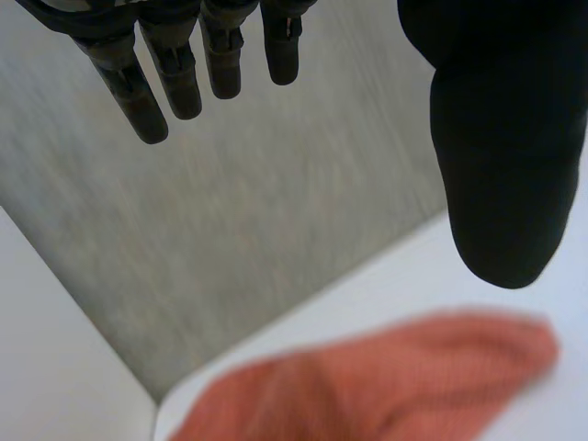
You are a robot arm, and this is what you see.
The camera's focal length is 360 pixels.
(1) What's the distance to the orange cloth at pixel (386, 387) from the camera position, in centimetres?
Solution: 29.2 cm
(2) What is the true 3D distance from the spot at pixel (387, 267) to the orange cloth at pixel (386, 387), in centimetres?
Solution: 31.2 cm
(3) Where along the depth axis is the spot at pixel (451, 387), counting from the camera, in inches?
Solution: 11.1 in
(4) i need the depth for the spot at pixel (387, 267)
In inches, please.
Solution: 23.2 in
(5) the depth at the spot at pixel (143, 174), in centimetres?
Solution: 52.6 cm
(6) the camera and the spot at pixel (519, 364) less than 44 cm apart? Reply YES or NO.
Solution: YES
